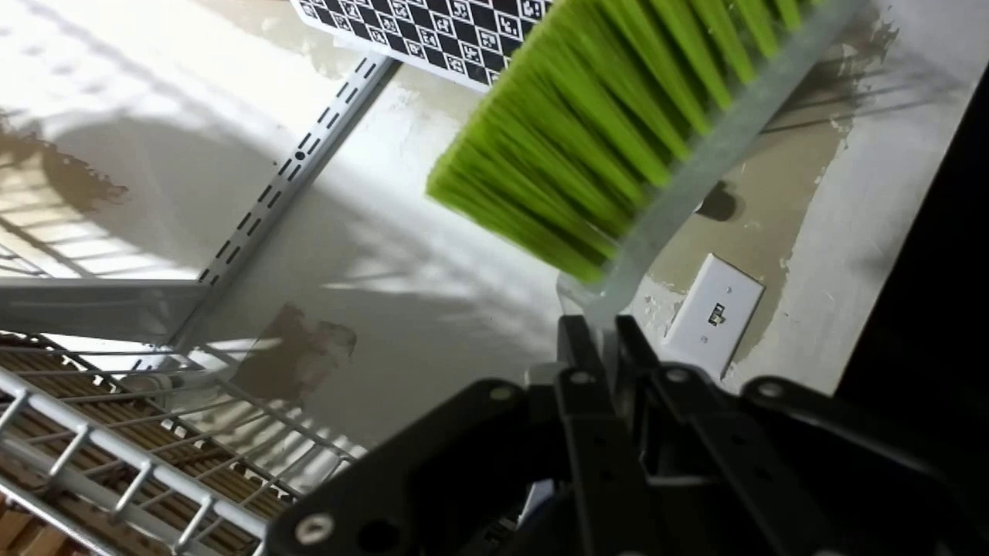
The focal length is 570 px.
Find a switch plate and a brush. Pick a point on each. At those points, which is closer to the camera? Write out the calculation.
Switch plate: at (715, 311), depth ≈ 58.3 cm
Brush: at (633, 99), depth ≈ 16.2 cm
Compare the depths: 16.2 < 58.3
Closer: brush
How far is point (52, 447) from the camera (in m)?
0.24
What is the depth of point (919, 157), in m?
0.64
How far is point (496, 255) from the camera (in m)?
0.57
